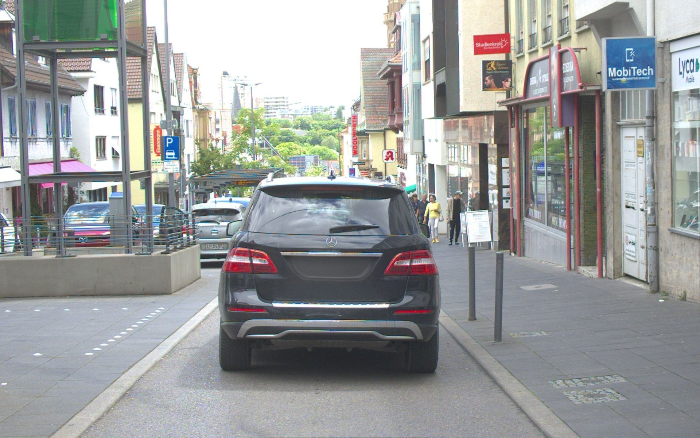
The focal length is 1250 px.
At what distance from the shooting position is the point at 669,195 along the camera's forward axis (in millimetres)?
16867

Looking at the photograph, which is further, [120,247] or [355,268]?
[120,247]

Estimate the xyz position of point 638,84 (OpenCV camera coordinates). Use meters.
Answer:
(3.81, -1.69, 16.37)

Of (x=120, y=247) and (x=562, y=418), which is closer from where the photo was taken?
(x=562, y=418)

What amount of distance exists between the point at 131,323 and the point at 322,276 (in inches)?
231

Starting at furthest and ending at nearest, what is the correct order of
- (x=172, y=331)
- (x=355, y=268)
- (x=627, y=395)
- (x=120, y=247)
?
(x=120, y=247) → (x=172, y=331) → (x=355, y=268) → (x=627, y=395)

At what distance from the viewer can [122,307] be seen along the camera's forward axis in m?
17.8

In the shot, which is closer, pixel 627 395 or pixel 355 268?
pixel 627 395

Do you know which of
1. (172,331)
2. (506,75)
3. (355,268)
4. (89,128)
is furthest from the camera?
(89,128)

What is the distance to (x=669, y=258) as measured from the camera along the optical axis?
1695cm

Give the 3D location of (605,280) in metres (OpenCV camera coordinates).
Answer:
(4.21, 1.07, 20.39)

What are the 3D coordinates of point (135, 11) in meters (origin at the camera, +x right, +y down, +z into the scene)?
(-3.52, -3.33, 20.69)

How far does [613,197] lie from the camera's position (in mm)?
20102

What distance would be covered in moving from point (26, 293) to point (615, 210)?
952cm

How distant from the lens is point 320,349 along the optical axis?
34.0 ft

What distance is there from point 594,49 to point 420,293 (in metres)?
12.2

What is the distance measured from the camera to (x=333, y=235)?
32.9 ft

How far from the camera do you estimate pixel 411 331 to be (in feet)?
32.8

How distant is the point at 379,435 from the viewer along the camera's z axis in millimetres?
8201

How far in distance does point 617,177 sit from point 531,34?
7535 mm

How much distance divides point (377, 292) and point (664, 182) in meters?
8.01

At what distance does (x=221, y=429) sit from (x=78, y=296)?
11.9 meters

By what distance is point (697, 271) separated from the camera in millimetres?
15684
